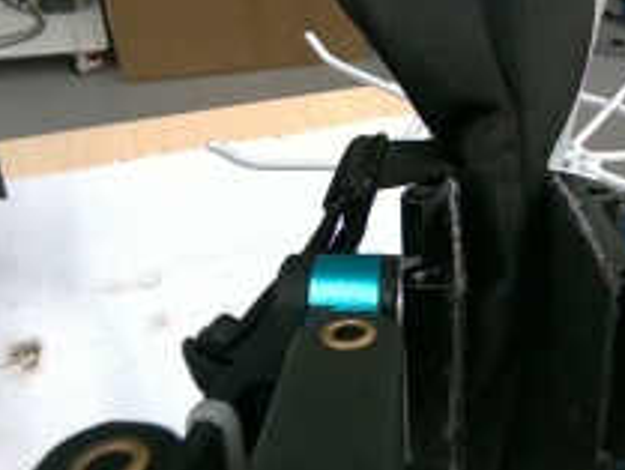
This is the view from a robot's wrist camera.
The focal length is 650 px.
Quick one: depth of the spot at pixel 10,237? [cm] 48.3 cm
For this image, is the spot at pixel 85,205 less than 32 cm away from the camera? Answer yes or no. no
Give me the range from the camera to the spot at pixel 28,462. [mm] 355 mm
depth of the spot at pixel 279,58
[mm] 2056 mm
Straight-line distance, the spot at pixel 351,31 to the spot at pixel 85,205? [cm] 170.4 cm
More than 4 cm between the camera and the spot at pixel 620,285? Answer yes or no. yes
